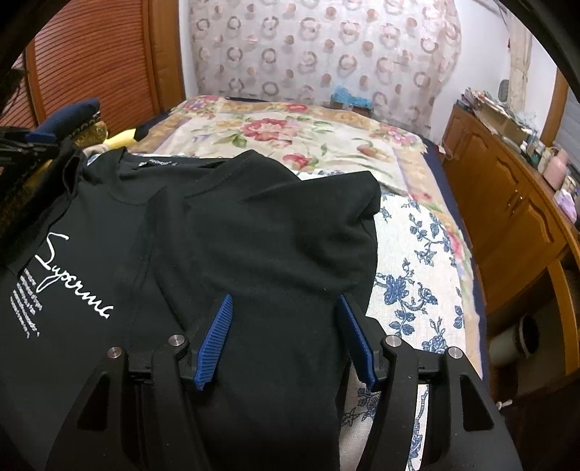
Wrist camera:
By how much does the camera's distance to the neck label seen at (156, 163) exceed its distance to the black T-shirt seen at (253, 236)? Answer in millimeters.

About 65 mm

The bed seen at (290, 119) nearer to the lens than the blue-flowered white cloth seen at (416, 290)? Yes or no?

No

What's farther from the viewpoint: the spot at (347, 82) or the spot at (364, 143)?

The spot at (347, 82)

What's the camera depth reading for the spot at (310, 412)? Answer in millimeters.

About 79 mm

Tell me how far into the scene the spot at (330, 238) sits, measured from the camera. Answer in millimeters.

About 134 mm

Depth of the spot at (323, 63) from the viewer? Answer in millimeters.

About 1346 mm

